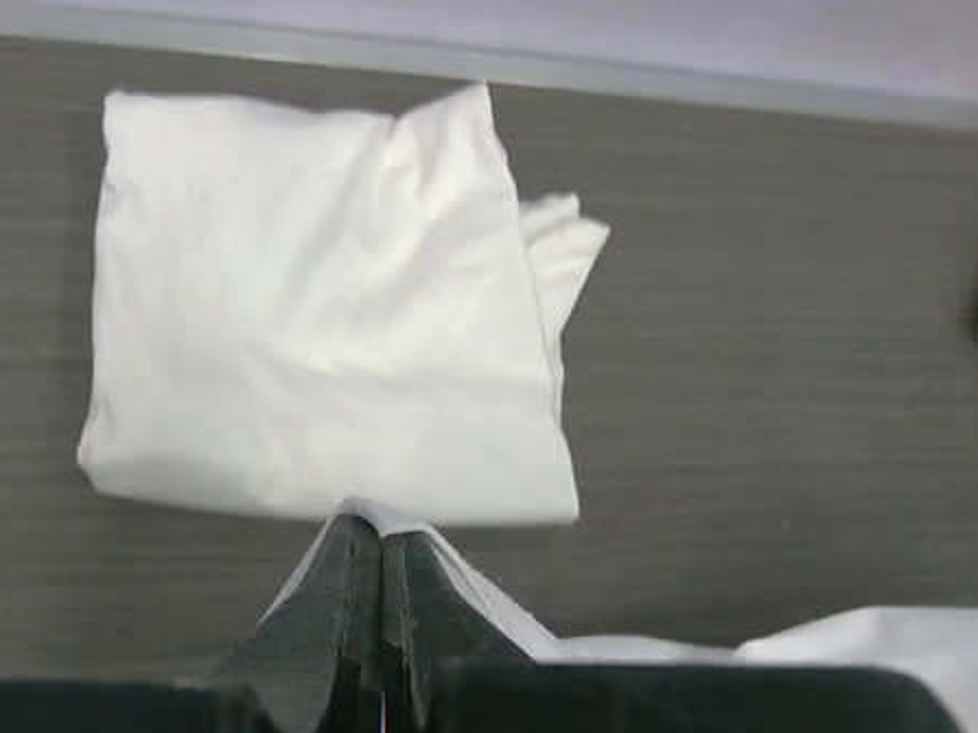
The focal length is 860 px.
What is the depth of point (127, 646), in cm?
36.2
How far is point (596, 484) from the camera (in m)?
0.43
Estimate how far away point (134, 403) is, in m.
0.35
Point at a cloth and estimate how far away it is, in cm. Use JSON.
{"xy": [335, 303], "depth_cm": 39.8}
